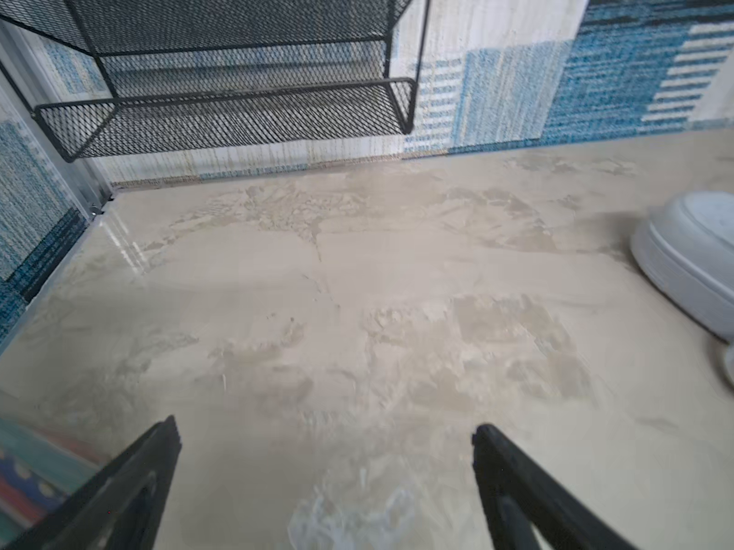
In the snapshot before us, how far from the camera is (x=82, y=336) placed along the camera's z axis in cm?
22.0

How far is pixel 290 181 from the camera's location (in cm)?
38.0

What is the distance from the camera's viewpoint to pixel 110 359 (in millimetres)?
208

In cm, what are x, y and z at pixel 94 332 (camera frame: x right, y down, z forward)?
(-22.2, 4.4, 22.2)

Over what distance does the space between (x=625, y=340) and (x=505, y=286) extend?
0.079 metres

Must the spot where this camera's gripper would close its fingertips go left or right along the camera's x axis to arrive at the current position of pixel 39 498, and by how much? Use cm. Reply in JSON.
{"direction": "left", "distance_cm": 11.9}

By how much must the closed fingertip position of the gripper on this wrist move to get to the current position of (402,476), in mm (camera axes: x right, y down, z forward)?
(32, 54, 80)

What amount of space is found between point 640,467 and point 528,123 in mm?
409

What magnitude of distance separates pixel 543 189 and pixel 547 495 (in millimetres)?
357

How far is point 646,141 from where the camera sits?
0.443m

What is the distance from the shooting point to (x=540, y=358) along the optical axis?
0.227 metres

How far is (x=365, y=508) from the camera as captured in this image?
0.537 feet

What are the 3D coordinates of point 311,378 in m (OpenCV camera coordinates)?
(-0.039, 0.066, 0.208)

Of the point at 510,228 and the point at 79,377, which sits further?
the point at 510,228

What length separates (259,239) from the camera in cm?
30.5

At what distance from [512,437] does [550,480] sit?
0.427 ft

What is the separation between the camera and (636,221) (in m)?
0.331

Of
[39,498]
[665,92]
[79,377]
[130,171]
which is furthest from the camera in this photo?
[665,92]

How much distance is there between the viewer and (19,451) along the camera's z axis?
107mm

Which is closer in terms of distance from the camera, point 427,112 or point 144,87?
point 144,87

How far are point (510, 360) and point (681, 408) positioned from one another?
8.9 centimetres

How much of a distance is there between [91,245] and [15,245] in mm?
88

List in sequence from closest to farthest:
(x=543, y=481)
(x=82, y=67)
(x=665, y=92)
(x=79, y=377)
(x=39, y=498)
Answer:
(x=543, y=481)
(x=39, y=498)
(x=79, y=377)
(x=82, y=67)
(x=665, y=92)

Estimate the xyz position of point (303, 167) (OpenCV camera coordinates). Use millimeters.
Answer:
(-93, -144, 429)

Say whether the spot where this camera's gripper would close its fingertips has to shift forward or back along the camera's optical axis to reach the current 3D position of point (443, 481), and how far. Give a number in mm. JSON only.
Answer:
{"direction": "forward", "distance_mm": 80}

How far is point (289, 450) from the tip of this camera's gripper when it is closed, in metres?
0.102
